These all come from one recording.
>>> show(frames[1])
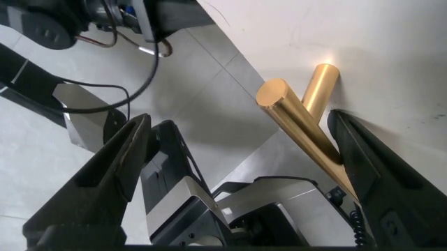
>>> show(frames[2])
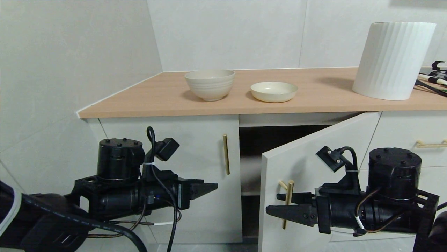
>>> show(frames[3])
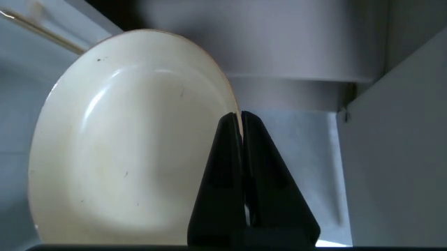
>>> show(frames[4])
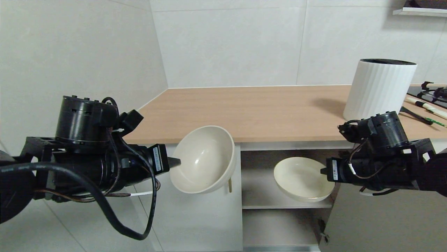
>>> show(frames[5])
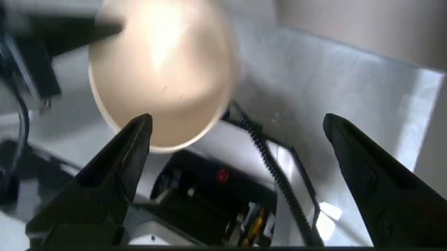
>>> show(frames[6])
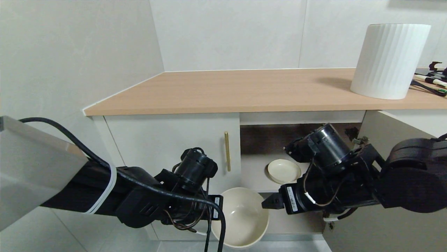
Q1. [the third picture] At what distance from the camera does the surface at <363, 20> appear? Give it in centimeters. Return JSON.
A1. {"result_cm": 42.7}

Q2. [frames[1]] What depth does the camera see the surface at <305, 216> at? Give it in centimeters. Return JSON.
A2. {"result_cm": 71.4}

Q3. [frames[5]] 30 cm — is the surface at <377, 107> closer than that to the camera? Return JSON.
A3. {"result": false}

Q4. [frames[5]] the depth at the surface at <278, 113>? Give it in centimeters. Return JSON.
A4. {"result_cm": 72.8}

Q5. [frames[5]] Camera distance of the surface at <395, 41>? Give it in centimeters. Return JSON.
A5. {"result_cm": 50.5}

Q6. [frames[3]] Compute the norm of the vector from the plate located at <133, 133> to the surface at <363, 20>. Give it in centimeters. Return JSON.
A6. {"result_cm": 46.1}

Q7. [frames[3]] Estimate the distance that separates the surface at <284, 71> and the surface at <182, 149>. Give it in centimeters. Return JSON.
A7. {"result_cm": 34.9}

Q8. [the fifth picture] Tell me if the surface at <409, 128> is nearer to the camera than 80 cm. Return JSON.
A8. {"result": true}

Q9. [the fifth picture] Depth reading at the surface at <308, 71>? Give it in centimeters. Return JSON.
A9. {"result_cm": 68.4}

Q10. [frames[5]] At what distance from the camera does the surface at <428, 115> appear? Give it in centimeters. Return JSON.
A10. {"result_cm": 57.9}

